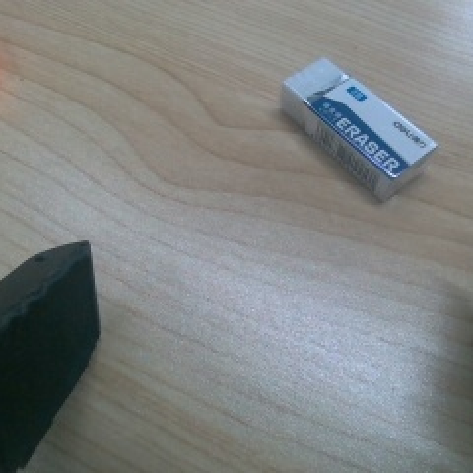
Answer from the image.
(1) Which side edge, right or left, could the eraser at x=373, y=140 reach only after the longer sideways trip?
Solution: left
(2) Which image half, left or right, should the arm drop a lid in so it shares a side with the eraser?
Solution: right
